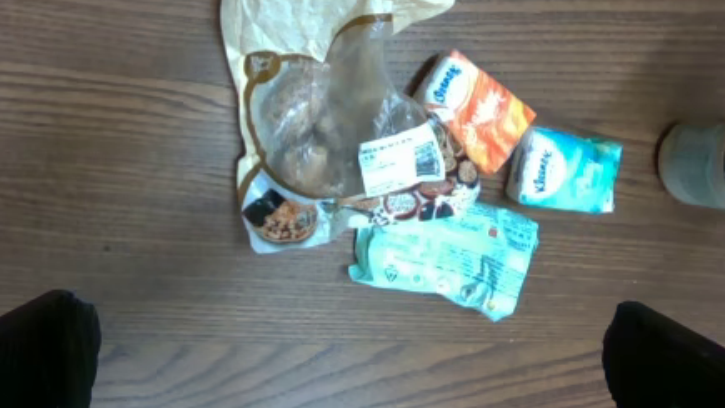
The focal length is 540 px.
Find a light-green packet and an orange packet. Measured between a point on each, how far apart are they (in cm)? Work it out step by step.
Light-green packet: at (460, 257), depth ≈ 34.5 cm
Orange packet: at (485, 117), depth ≈ 35.1 cm
Offset in the image plane ≈ 9.1 cm
Depth offset = 35.1 - 34.5 = 0.6 cm
Distance = sqrt(offset in the image plane^2 + depth offset^2) = sqrt(9.1^2 + 0.6^2) = 9.1 cm
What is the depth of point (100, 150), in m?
0.320
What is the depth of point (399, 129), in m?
0.306
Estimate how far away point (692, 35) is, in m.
0.430
